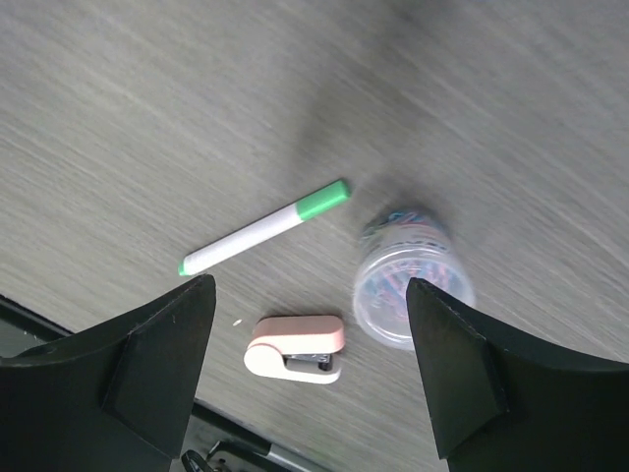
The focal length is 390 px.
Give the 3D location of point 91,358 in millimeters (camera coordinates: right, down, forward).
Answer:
(-40, 22, 67)

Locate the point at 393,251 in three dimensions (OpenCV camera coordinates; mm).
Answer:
(38, 8, 188)

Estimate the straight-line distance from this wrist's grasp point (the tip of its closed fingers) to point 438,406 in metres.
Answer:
0.064

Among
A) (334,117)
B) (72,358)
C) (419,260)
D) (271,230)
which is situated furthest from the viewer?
(271,230)

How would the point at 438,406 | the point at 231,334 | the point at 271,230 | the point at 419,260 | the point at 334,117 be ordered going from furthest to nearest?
the point at 231,334 > the point at 271,230 > the point at 334,117 > the point at 419,260 > the point at 438,406

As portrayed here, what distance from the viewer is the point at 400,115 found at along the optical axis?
20.1cm

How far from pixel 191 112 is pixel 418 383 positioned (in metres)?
0.245

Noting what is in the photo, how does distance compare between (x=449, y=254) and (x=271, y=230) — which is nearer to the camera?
(x=449, y=254)

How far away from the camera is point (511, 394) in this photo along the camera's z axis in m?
0.068

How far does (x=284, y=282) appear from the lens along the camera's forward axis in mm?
259

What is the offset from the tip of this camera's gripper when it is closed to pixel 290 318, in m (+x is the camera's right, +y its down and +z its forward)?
(-0.015, 0.039, 0.116)

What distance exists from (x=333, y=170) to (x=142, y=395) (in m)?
0.160

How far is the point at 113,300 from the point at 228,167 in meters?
0.144

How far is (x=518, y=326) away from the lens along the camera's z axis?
0.255 m

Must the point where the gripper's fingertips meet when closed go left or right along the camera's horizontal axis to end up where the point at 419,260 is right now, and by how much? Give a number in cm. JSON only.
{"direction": "right", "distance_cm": 5.2}

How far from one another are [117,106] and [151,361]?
17.7 centimetres

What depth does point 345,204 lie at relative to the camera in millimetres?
228

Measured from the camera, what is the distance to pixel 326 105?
0.203 m

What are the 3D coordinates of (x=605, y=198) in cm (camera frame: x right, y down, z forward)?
(15.9, -2.1, 20.9)

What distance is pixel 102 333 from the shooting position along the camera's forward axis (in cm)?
8.5

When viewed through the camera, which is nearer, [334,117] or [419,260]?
[419,260]

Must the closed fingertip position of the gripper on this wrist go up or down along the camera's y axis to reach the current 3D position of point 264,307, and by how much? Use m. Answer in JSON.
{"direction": "down", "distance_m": 0.032}

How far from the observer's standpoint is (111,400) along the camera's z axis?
0.241 ft

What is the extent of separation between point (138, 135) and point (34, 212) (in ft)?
0.330

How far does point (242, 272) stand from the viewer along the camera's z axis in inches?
10.19

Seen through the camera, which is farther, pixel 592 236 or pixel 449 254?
pixel 592 236

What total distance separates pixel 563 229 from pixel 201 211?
216 millimetres
